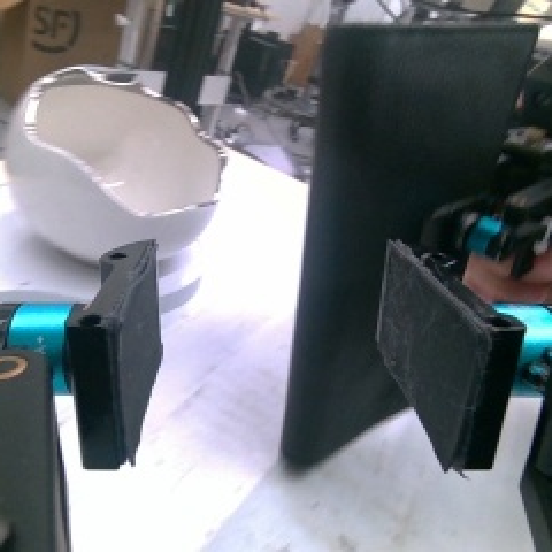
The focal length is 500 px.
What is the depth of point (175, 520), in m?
0.204
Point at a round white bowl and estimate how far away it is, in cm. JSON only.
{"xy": [113, 162], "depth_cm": 36.1}
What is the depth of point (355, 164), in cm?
17.2
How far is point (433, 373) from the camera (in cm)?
9.1
